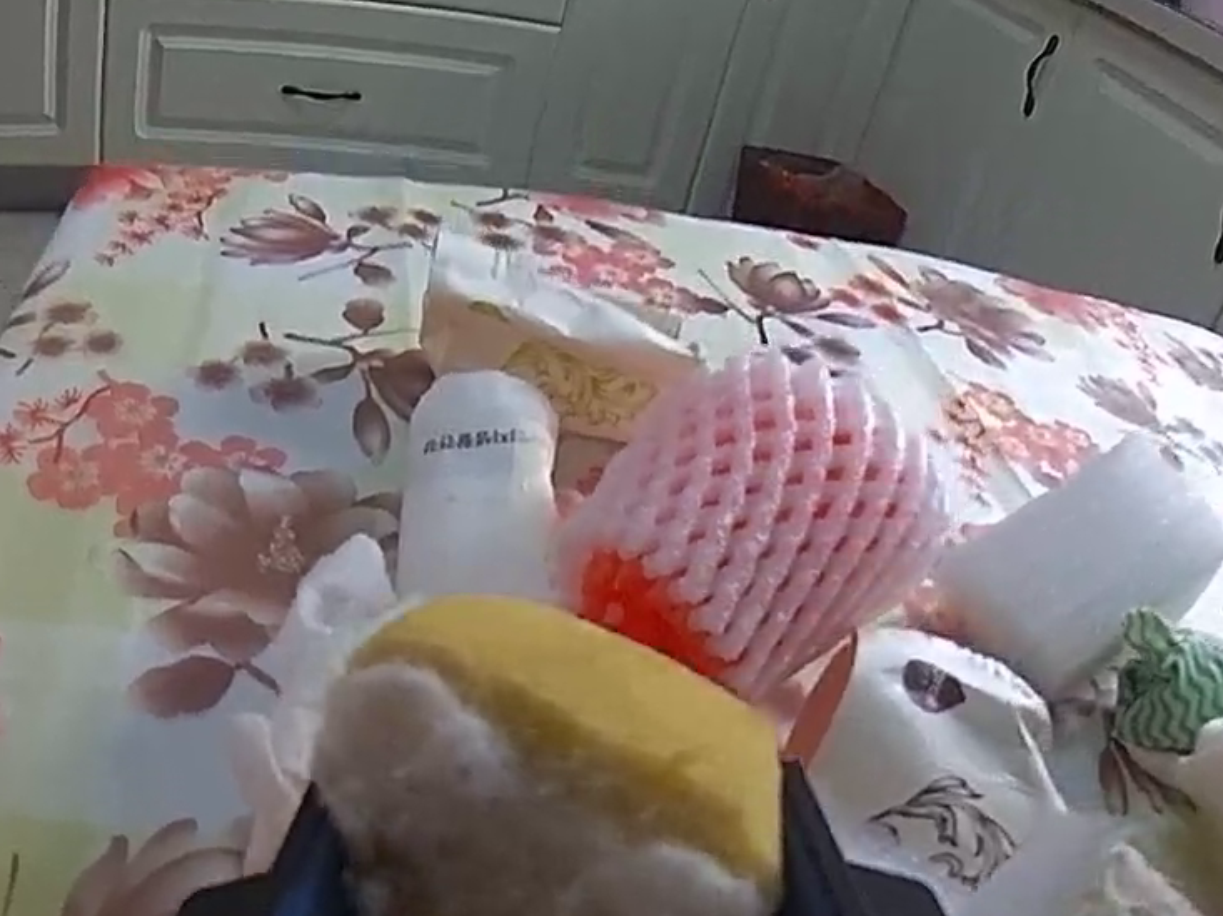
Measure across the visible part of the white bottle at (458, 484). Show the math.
Physical span ≈ 3.8 cm
Edges: (407, 483), (551, 487)
Span in the image = √((551 − 407)² + (487 − 483)²) = 144 px
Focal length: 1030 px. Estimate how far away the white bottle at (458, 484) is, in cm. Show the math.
Depth = focal length × physical span ÷ span in the image = 1030 × 3.8 ÷ 144 = 27.2 cm
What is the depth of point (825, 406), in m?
0.213
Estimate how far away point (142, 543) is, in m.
0.262
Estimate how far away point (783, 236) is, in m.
0.507
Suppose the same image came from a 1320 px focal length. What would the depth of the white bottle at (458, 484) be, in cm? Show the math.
Depth = focal length × physical span ÷ span in the image = 1320 × 3.8 ÷ 144 = 34.8 cm
